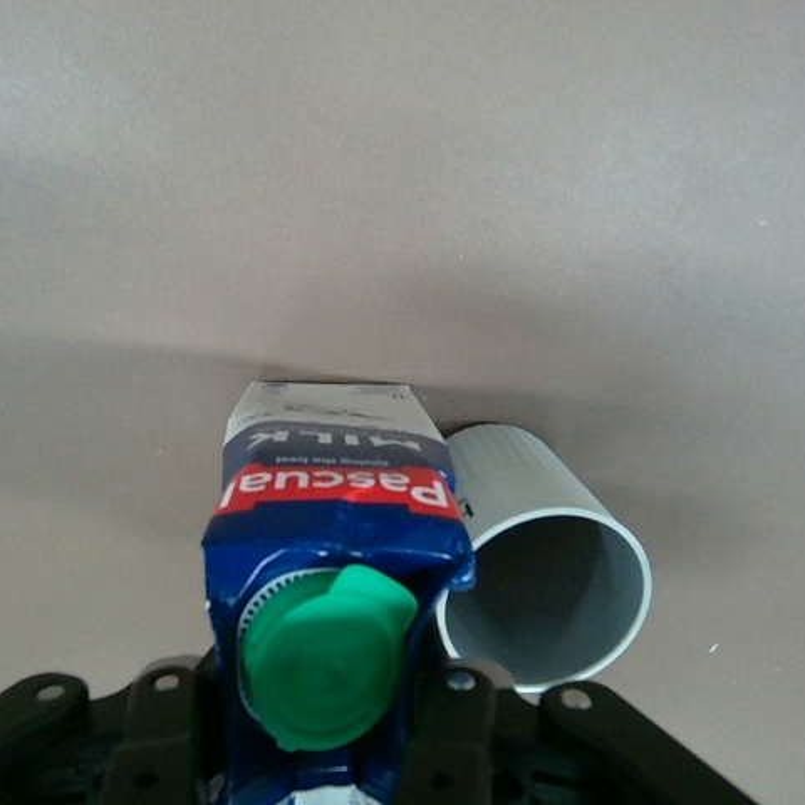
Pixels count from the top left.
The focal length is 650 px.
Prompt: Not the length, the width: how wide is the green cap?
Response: 3.0 centimetres

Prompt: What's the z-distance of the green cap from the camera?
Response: 11.4 centimetres

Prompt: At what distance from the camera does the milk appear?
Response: 11.8 centimetres

